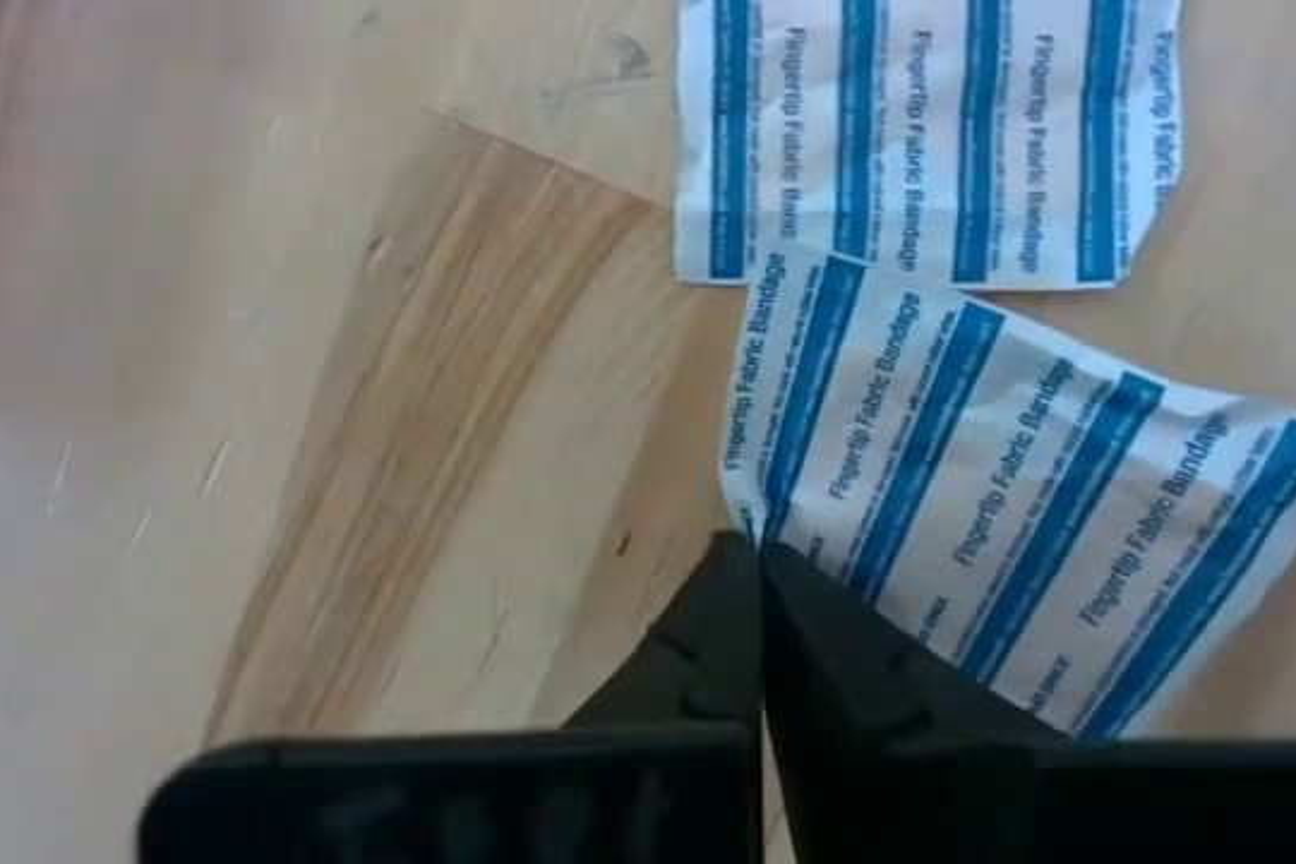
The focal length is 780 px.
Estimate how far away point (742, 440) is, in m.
0.09
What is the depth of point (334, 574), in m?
0.09
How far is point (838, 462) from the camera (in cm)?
9.1
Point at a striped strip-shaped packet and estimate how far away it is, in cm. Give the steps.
Pixel: (1064, 505)
Endpoints: (727, 414), (1261, 597)
Size in pixels = √((1261 − 727)² + (597 − 414)²) = 564 px
Actual size ≈ 6.5 cm
Depth = focal length × actual size / size in pixels = 780 × 6.5 / 564 = 9.0 cm
